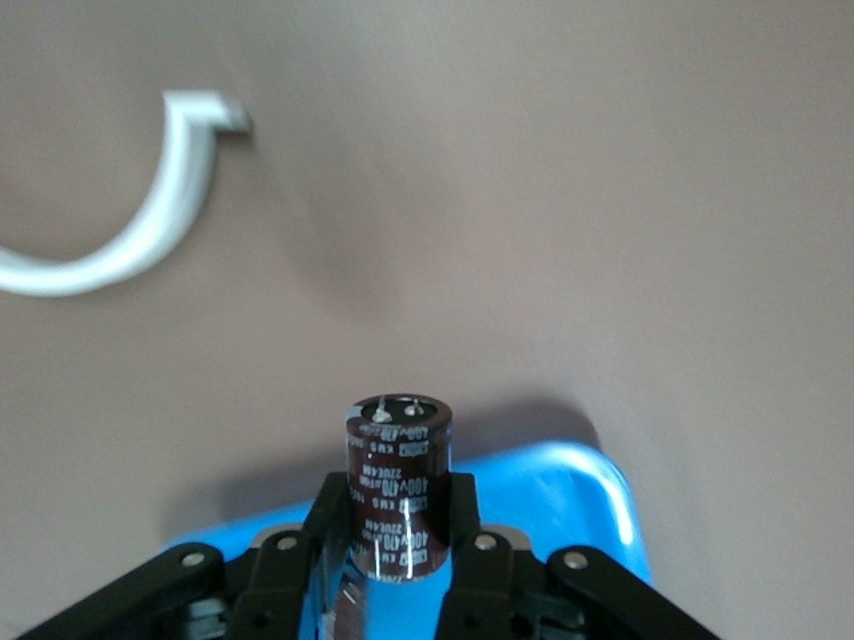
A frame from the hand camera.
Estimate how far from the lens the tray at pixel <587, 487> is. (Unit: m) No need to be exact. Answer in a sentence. The tray at pixel <587, 487> is at a depth of 0.27 m.
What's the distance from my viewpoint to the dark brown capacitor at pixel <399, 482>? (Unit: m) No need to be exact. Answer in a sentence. Relative to the camera, the dark brown capacitor at pixel <399, 482> sits at a depth of 0.14 m.
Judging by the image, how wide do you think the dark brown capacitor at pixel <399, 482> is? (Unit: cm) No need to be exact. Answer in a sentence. From the image, the width of the dark brown capacitor at pixel <399, 482> is estimated at 3 cm.
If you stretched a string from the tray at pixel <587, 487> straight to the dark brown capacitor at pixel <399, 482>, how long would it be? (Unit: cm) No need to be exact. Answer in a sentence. From the tray at pixel <587, 487> to the dark brown capacitor at pixel <399, 482> it is 17 cm.
